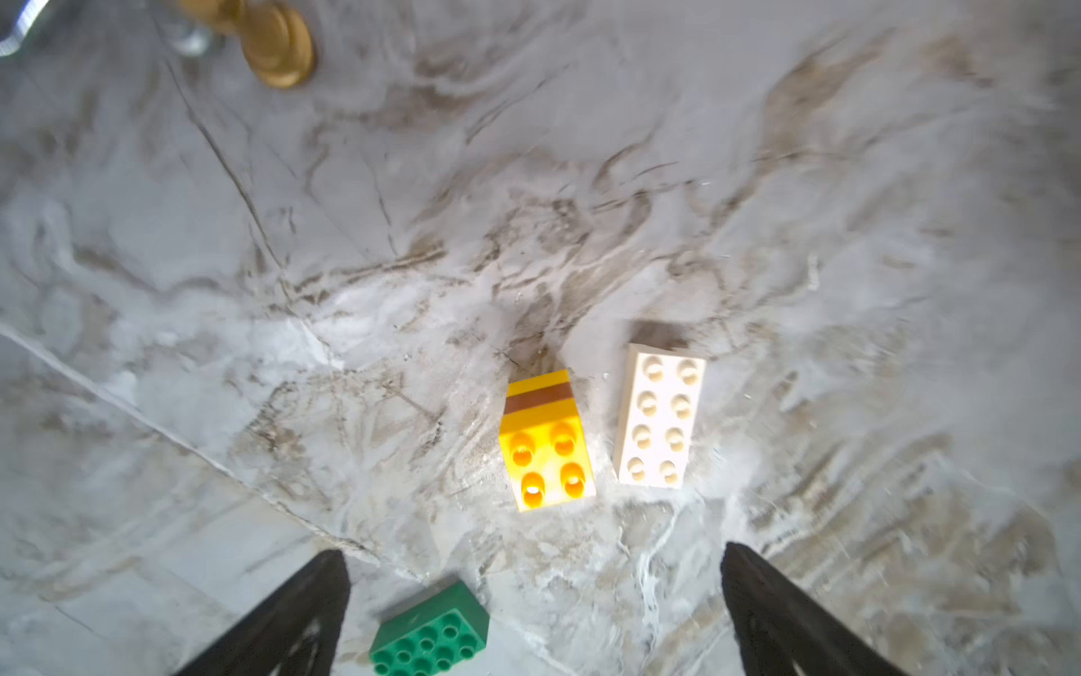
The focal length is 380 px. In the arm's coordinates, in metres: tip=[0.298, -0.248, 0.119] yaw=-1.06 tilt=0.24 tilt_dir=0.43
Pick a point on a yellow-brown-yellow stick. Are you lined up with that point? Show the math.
Yellow-brown-yellow stick: pixel (548, 440)
Going straight down, the gripper lands at: (531, 459)
Gap right in the picture ≈ 0.007 m
Gap up in the picture ≈ 0.006 m
Picture right, in the arm's axes = (cos(yaw), sin(yaw)) = (cos(-1.06), sin(-1.06)) = (0.489, -0.872)
Picture up, in the arm's axes = (-sin(yaw), cos(yaw)) = (0.872, 0.489)
Move = gap right · picture right + gap up · picture up = 0.007 · (0.489, -0.872) + 0.006 · (0.872, 0.489) = (0.009, -0.003) m
Goal = tip + move = (0.298, -0.248) + (0.009, -0.003) = (0.307, -0.251) m
Length of the move = √(0.009² + (-0.003)²) = 0.009 m
Lined up (within 0.02 m)? 0.009 < 0.02, so yes
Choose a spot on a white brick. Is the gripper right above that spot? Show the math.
White brick: pixel (661, 416)
Going straight down, the gripper lands at: (531, 459)
Gap right in the picture ≈ 0.063 m
Gap up in the picture ≈ 0.000 m
Picture right, in the arm's axes = (cos(yaw), sin(yaw)) = (cos(-1.06), sin(-1.06)) = (0.489, -0.872)
Picture up, in the arm's axes = (-sin(yaw), cos(yaw)) = (0.872, 0.489)
Move = gap right · picture right + gap up · picture up = 0.063 · (0.489, -0.872) + 0.000 · (0.872, 0.489) = (0.031, -0.055) m
Goal = tip + move = (0.298, -0.248) + (0.031, -0.055) = (0.329, -0.303) m
Length of the move = √(0.031² + (-0.055)²) = 0.063 m
Lined up (within 0.02 m)? 0.063 ≥ 0.02, so no
